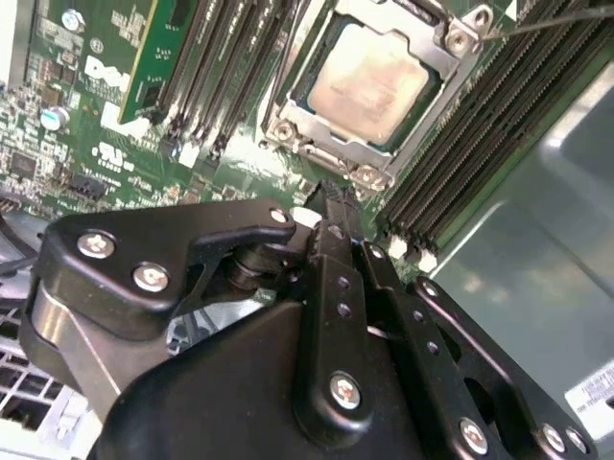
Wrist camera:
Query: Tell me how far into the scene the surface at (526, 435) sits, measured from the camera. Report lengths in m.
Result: 0.079
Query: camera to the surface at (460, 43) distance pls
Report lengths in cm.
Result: 16.0
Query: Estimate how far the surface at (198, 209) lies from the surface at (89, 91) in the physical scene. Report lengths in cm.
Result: 11.7
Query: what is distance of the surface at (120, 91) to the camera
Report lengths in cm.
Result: 17.2
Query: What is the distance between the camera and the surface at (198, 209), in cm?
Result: 9.7
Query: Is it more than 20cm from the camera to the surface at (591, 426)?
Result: no
